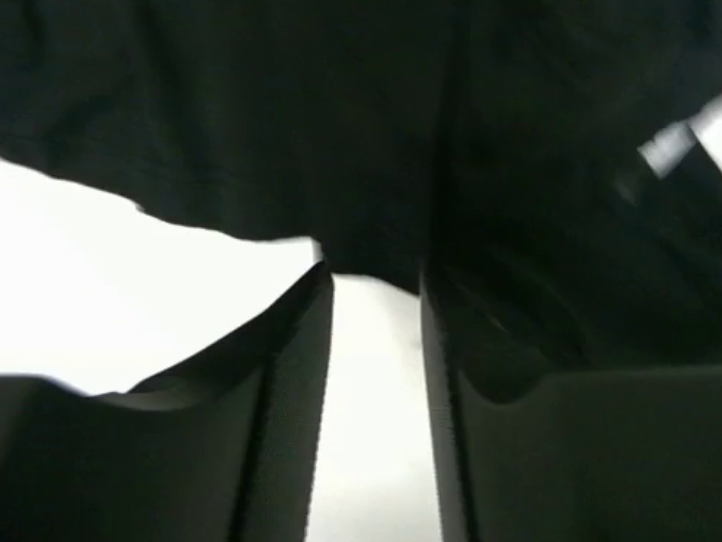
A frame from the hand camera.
how much further forward from the fingertips to the black fabric at (235, 38)
(1) 0.135 m (2) 0.062 m (3) 0.199 m (4) 0.091 m
Answer: (4)
The black fabric at (235, 38) sits on which side of the fingers, left or right?
(1) right (2) left
Answer: (2)
